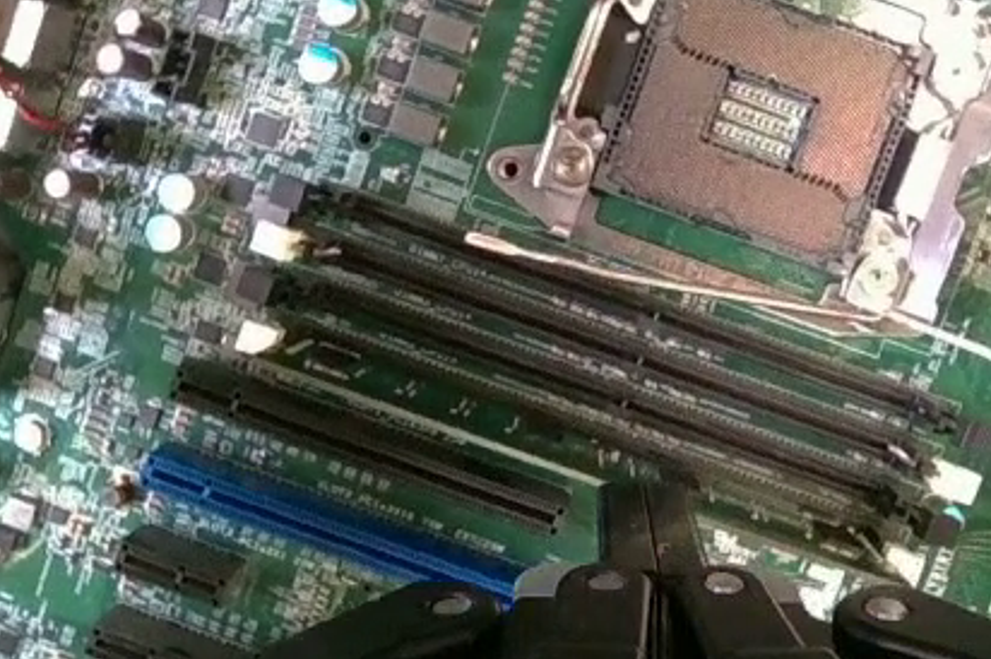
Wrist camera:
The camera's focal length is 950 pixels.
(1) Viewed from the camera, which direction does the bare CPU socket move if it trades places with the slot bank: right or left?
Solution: left
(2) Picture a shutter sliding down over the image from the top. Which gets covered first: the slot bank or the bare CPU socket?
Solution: the bare CPU socket
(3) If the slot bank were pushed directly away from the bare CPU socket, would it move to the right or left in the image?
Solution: left
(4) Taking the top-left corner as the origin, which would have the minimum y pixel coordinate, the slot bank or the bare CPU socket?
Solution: the bare CPU socket
